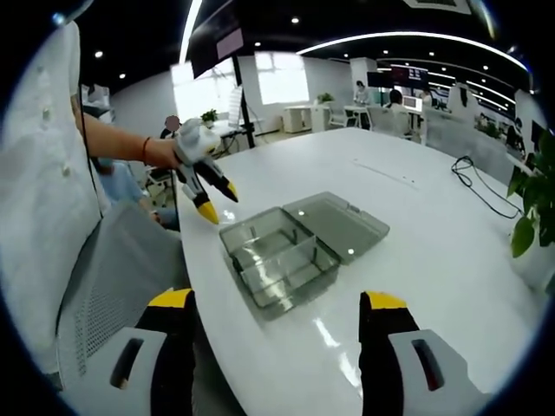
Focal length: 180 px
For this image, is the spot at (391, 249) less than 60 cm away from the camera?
yes
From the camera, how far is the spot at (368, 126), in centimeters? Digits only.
310.3
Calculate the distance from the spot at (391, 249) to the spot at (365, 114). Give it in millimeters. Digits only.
3664
